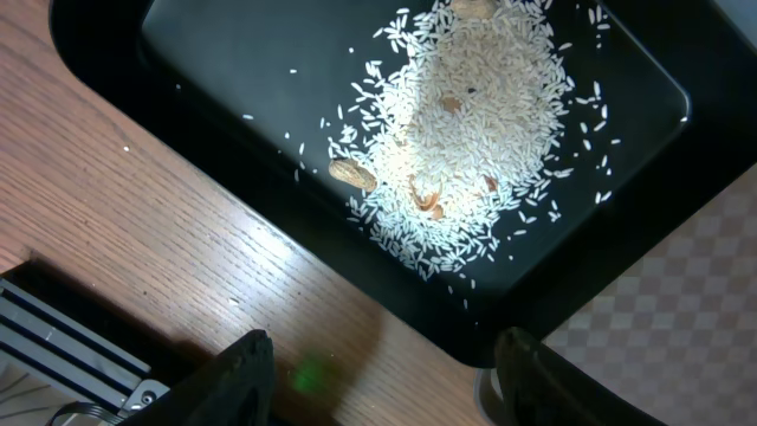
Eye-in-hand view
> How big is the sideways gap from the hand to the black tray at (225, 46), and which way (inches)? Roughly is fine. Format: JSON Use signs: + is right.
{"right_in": -3}
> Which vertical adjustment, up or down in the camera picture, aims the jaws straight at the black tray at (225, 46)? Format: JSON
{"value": "up"}
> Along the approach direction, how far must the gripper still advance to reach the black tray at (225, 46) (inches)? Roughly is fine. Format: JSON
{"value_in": 6}
